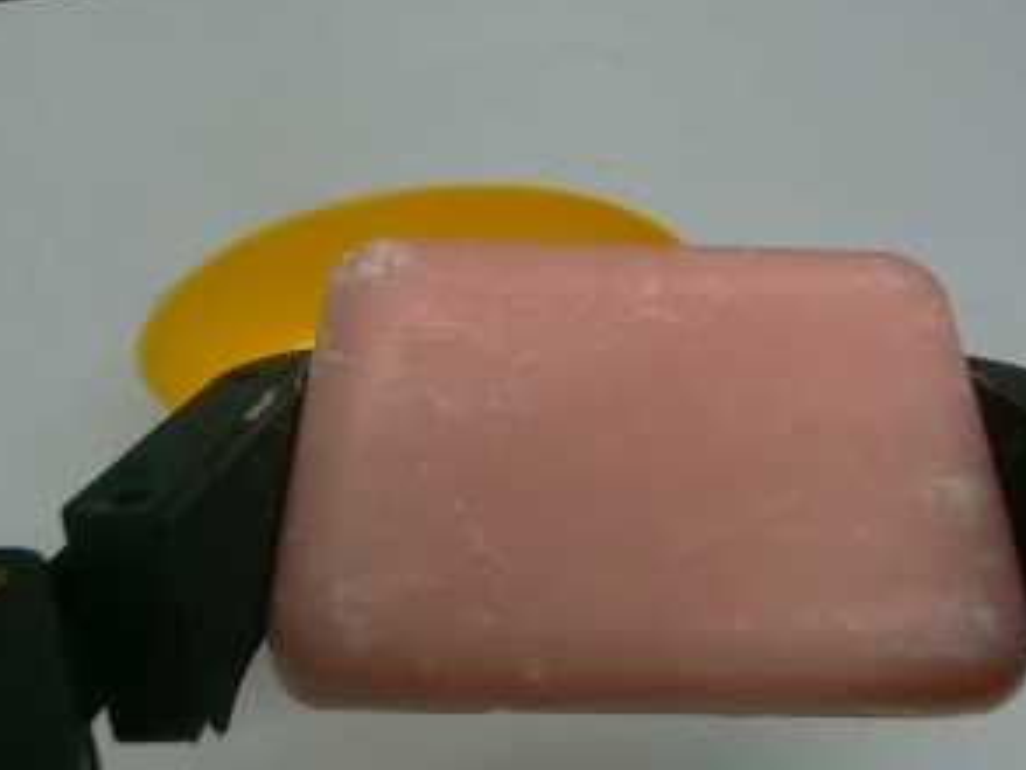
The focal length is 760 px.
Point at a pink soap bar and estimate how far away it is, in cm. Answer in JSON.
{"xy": [642, 505], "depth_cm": 7.4}
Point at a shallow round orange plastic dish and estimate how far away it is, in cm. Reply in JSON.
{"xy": [236, 313], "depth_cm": 18.2}
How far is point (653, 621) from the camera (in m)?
0.07
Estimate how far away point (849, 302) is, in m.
0.08
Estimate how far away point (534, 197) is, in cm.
19.6
